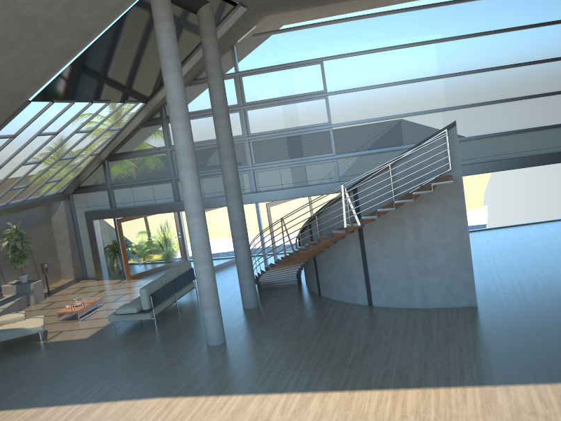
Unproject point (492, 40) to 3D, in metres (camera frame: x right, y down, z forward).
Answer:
(5.74, -4.59, 16.65)

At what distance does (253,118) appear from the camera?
1782cm

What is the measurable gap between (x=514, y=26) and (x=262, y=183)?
8.15 metres

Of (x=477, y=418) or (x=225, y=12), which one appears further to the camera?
(x=225, y=12)

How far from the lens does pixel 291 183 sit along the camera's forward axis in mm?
17856

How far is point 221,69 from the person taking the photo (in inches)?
545

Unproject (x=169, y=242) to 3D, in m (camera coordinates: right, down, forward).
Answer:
(-3.69, 1.07, 20.68)

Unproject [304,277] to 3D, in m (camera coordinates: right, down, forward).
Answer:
(0.64, 1.79, 16.55)

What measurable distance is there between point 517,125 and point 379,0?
5161 mm

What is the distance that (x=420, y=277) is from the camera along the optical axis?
12400 mm

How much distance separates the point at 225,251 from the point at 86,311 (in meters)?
4.96

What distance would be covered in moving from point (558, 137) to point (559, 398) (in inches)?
417

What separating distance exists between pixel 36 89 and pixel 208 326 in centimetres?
572

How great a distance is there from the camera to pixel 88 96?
14043 mm

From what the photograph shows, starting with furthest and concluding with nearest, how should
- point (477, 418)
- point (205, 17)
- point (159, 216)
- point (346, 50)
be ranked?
point (159, 216), point (346, 50), point (205, 17), point (477, 418)

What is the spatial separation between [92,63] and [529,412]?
10.1m

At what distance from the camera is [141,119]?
707 inches

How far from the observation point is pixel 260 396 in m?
9.54

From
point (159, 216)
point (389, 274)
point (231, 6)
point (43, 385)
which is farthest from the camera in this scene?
point (159, 216)

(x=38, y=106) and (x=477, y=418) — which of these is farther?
(x=38, y=106)

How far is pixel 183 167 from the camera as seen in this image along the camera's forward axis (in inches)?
463

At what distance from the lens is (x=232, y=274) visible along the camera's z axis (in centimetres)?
1819
